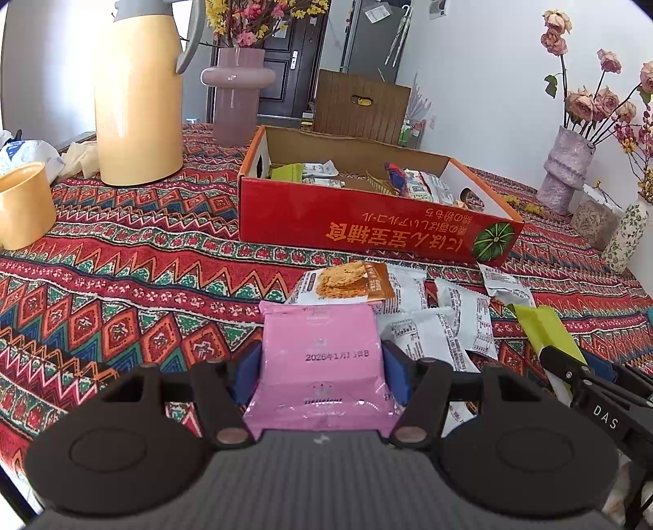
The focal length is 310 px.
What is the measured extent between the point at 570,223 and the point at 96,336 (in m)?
0.933

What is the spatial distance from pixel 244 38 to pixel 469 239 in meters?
0.474

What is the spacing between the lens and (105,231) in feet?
0.881

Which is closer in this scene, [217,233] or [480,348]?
[480,348]

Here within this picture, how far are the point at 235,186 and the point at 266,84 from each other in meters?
0.258

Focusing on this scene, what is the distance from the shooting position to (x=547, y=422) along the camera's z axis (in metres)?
0.052

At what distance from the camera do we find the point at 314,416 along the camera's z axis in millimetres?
117

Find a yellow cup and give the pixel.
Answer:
[25,204]

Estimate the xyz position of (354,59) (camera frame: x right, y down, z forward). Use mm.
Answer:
(324, -2126, 2498)

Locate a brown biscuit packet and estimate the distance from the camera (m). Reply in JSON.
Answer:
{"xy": [350, 278], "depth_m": 0.244}

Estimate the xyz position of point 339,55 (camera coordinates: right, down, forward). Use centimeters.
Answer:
(24.4, -311.4, 358.1)

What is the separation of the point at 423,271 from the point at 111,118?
0.434 m

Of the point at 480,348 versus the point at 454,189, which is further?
the point at 454,189

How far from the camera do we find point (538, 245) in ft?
1.448

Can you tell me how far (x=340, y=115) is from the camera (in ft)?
3.836

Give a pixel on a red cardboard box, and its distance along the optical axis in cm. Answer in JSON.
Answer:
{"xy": [367, 222], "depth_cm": 29.2}

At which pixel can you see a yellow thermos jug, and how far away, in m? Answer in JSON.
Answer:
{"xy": [139, 102], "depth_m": 0.300}

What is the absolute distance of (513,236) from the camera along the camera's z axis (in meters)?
0.316

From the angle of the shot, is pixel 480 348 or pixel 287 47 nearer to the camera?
pixel 480 348

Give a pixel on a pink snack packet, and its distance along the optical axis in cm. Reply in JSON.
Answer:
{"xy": [323, 359], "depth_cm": 13.3}

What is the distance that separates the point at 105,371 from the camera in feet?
0.520

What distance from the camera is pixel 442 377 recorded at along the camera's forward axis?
0.285ft
